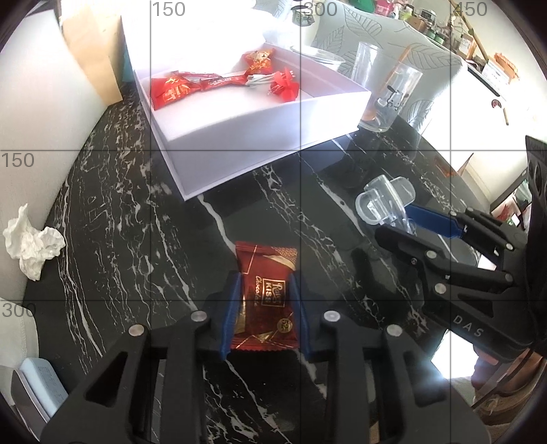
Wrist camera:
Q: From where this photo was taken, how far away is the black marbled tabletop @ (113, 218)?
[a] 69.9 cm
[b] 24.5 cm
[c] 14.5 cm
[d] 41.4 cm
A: [c]
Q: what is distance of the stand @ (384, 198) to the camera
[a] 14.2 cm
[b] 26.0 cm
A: [a]
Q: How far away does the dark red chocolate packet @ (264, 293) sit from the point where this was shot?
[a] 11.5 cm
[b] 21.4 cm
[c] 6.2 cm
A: [a]
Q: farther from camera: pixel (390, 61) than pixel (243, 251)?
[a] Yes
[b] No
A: [a]
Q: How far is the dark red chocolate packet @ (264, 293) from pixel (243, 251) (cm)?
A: 3.1 cm
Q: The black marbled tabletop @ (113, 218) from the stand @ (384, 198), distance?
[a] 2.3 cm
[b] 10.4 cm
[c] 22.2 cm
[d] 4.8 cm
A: [c]
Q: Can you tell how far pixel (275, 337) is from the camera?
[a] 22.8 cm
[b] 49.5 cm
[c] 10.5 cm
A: [c]
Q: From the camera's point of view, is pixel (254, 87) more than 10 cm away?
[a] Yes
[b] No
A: [a]
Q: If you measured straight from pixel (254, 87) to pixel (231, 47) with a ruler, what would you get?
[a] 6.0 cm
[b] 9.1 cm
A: [b]
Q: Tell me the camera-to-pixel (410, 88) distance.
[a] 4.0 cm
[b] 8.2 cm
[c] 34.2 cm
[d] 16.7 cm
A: [d]
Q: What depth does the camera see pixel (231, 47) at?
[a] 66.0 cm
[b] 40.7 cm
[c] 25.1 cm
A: [c]
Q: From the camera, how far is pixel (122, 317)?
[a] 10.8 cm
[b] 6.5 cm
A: [a]
